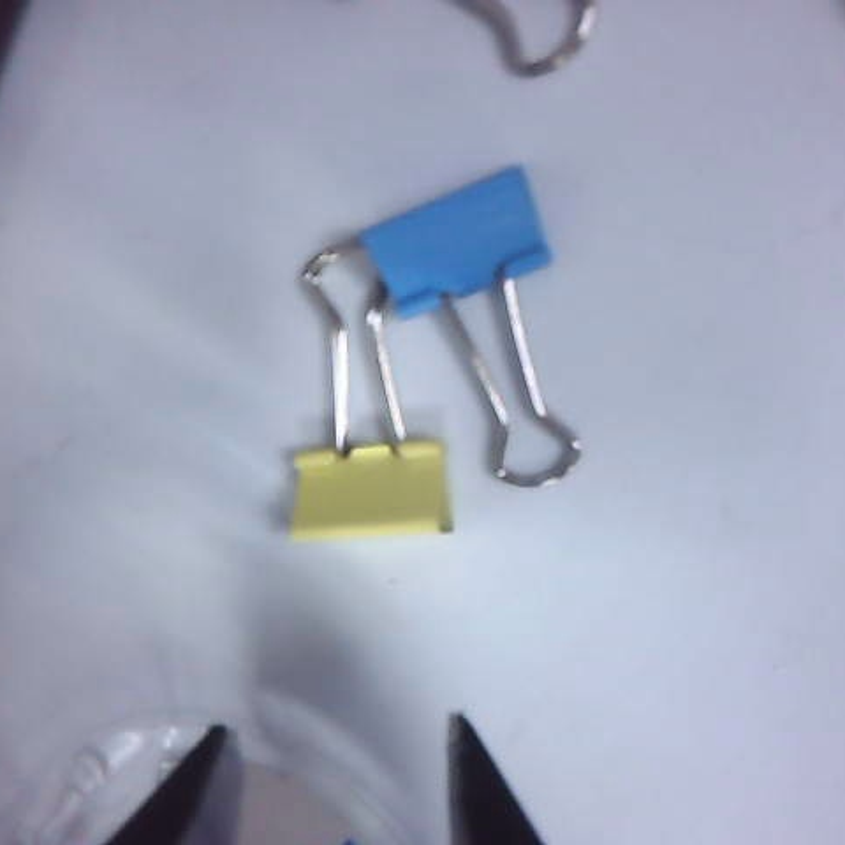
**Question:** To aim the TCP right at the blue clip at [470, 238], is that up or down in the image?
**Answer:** Shift up.

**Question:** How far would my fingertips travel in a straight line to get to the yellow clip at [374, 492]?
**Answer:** 4.4cm, roughly.

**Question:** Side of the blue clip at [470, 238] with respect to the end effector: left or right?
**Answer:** It's right for the blue clip at [470, 238].

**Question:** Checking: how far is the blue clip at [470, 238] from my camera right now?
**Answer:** 11.9cm from the camera.

